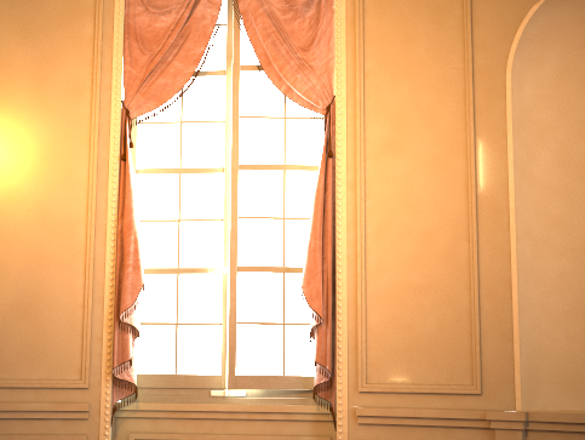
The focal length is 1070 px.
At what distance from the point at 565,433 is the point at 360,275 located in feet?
4.56

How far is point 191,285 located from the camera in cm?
655

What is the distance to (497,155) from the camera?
5882 mm

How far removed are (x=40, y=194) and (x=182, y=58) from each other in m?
1.18

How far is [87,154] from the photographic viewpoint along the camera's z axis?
6406 mm

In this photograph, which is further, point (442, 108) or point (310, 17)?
point (310, 17)

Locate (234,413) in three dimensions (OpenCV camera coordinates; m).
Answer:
(-0.35, 1.14, 6.39)

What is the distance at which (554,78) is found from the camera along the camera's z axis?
6045mm

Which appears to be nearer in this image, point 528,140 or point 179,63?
point 528,140

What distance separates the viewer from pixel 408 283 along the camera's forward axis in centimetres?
604

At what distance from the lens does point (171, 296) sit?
6.55m

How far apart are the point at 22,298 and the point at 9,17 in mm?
1701

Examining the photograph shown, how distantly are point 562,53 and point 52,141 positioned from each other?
3.00 meters

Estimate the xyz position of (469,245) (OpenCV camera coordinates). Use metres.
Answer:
(0.96, 0.14, 5.90)

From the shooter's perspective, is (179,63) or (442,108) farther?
(179,63)

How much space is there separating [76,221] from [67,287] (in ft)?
1.31

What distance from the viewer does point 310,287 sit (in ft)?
20.1

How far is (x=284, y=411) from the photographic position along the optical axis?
6.34 metres

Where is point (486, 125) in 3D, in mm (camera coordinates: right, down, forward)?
(1064, -521, 5938)

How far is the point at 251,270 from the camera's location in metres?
6.42

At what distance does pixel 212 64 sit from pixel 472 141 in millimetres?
1776
